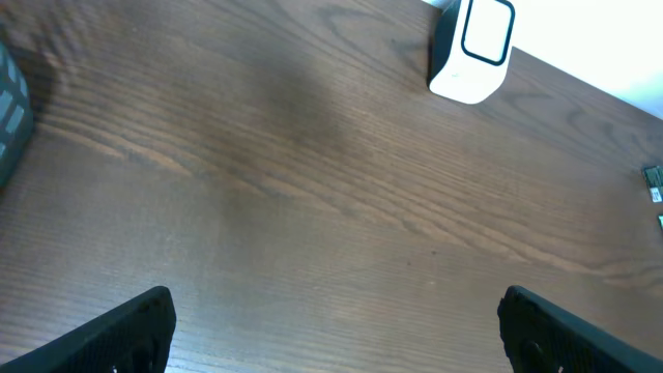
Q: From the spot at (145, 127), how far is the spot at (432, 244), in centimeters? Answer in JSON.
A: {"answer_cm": 34.2}
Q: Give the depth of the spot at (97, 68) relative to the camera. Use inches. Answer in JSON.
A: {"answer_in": 12.8}
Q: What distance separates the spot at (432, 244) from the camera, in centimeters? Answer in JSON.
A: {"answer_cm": 41.2}
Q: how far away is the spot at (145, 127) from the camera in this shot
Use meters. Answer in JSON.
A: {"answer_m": 0.329}
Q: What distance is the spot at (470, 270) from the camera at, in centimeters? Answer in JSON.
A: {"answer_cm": 42.3}
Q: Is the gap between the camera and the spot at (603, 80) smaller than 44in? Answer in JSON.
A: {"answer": true}
